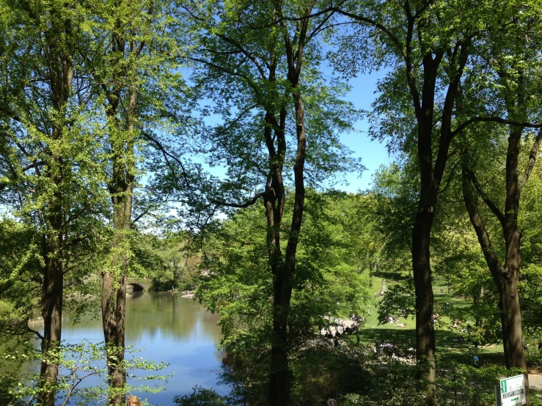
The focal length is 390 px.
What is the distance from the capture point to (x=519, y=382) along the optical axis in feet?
14.8

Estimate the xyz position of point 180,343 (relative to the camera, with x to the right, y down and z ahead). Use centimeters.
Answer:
(-613, 947, 2647)

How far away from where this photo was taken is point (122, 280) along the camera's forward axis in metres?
9.23

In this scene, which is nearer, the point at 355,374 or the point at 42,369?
the point at 42,369

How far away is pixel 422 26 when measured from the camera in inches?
300

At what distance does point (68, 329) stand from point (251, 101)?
24.5 m

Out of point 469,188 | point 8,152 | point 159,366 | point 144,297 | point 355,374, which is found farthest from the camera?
point 144,297

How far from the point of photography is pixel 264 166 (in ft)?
35.6

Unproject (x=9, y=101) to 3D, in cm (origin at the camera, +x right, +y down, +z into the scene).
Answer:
(-540, -209, 809)

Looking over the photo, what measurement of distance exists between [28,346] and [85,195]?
19.1ft

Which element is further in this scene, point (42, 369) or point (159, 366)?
point (42, 369)

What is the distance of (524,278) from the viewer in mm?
13492

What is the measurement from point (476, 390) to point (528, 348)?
1184 cm

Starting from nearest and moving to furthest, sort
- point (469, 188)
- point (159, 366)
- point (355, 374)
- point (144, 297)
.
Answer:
point (159, 366) < point (469, 188) < point (355, 374) < point (144, 297)

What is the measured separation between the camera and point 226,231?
1194 centimetres

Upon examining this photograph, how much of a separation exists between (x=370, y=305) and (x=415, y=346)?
13722 mm

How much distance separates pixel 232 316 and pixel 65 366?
921 centimetres

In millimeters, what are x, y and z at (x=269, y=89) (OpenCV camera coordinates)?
(-34, -2656, 9203)

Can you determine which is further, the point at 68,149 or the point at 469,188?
the point at 469,188

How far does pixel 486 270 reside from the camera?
46.5 feet

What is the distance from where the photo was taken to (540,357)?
14.1 metres

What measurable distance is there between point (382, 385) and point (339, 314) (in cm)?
978

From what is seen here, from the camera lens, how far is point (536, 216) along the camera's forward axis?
511 inches
